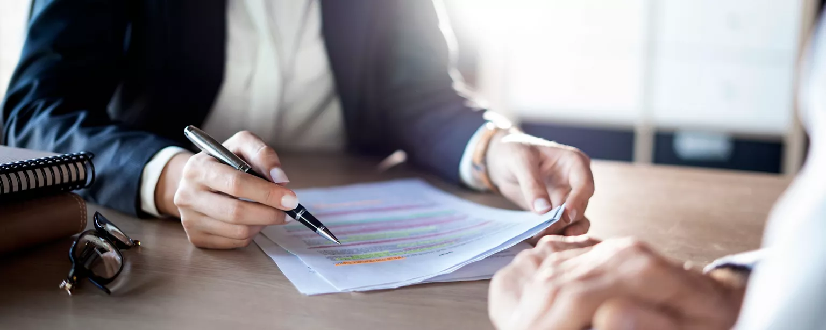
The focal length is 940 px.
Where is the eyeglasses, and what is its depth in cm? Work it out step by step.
Position in the image: (98, 255)
Edge pixels: (69, 294), (117, 228)
Size in the image = sqrt((117 - 69)^2 + (294 - 228)^2) = 82 px
True size: about 5.2 cm
Depth = focal length * true size / size in the image = 940 * 5.2 / 82 = 59.6 cm
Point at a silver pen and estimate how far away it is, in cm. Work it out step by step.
Position in the image: (246, 168)
Edge pixels: (186, 127), (340, 243)
Size in the image = sqrt((340 - 186)^2 + (243 - 127)^2) = 193 px
True size: about 13.4 cm
Depth = focal length * true size / size in the image = 940 * 13.4 / 193 = 65.3 cm
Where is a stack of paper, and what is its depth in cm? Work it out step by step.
Position in the image: (397, 237)
Edge pixels: (260, 246), (557, 220)
Size in the image = sqrt((557 - 260)^2 + (246 - 220)^2) = 298 px
True size: about 21.4 cm
Depth = focal length * true size / size in the image = 940 * 21.4 / 298 = 67.5 cm
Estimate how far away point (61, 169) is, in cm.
65.4
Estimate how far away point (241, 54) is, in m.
1.02
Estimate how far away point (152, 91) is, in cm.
93.2
